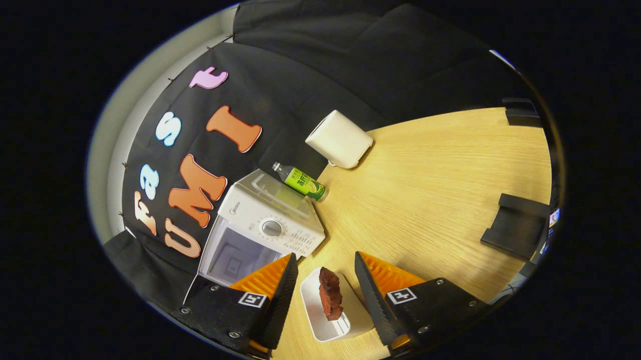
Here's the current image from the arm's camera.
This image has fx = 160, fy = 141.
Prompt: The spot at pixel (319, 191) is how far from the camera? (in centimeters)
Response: Around 48.6 centimeters.

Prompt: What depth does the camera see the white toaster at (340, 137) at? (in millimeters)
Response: Close to 387 millimeters.

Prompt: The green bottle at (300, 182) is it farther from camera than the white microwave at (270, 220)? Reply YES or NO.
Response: YES

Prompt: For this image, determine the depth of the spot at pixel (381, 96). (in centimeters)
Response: Roughly 63.8 centimeters from the viewpoint.

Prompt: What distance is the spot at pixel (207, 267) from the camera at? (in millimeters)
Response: 312 millimeters from the camera.

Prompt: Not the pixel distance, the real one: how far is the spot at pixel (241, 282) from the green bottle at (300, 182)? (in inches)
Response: I'd say 15.5 inches.

